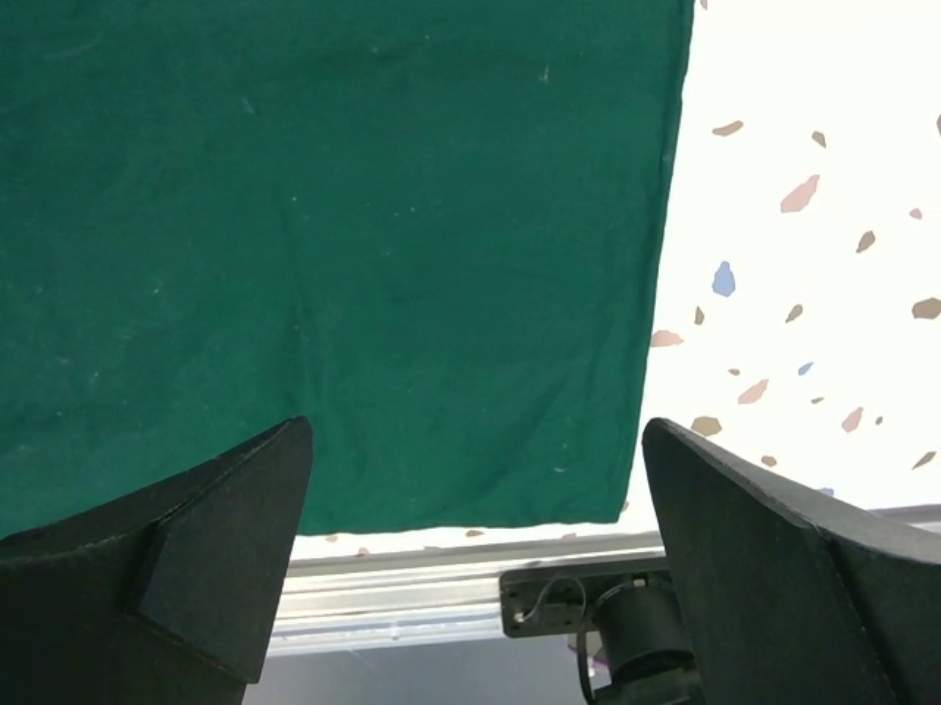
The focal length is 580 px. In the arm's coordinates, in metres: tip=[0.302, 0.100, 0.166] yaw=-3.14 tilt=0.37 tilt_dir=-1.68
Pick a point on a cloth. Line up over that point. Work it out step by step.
Cloth: at (368, 216)
Where the gripper would land: (465, 246)
Gap right in the picture ≈ -0.046 m
Gap up in the picture ≈ 0.015 m
Picture right, in the arm's axes = (cos(yaw), sin(yaw)) = (cos(-3.14), sin(-3.14)) = (-1.000, -0.002)
Picture up, in the arm's axes = (-sin(yaw), cos(yaw)) = (0.002, -1.000)
Move = gap right × picture right + gap up × picture up = -0.046 × (-1.000, -0.002) + 0.015 × (0.002, -1.000) = (0.046, -0.015) m
Target = tip + move = (0.302, 0.100) + (0.046, -0.015) = (0.348, 0.085) m
Length of the move = √(0.046² + (-0.015)²) = 0.048 m
Lined up before moving (within 0.02 m)? 0.048 ≥ 0.02, so no
